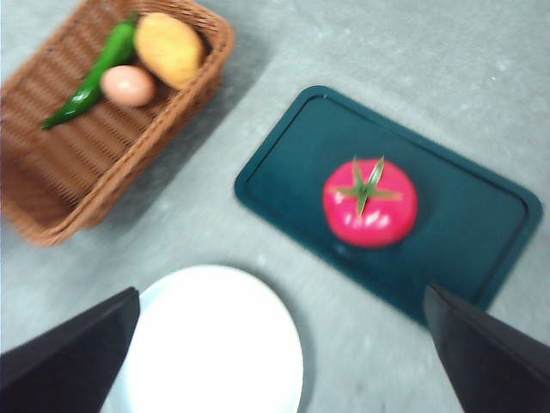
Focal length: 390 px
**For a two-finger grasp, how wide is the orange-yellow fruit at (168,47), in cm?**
7.9 centimeters

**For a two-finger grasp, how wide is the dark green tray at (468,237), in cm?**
15.9 centimeters

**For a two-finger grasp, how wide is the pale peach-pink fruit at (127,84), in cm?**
5.7 centimeters

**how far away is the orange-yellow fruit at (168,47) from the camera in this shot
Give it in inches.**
15.3 inches

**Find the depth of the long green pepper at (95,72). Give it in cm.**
42.9 centimeters

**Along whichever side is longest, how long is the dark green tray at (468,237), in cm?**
26.3 centimeters

